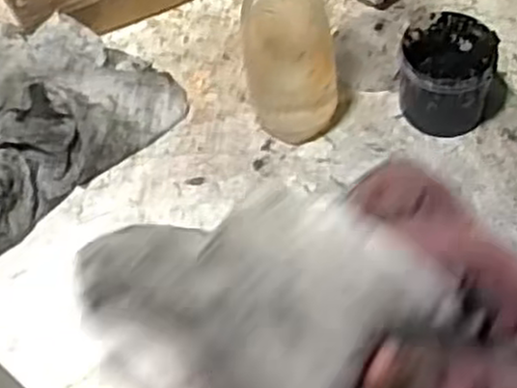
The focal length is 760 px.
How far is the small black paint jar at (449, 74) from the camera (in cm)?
64.1
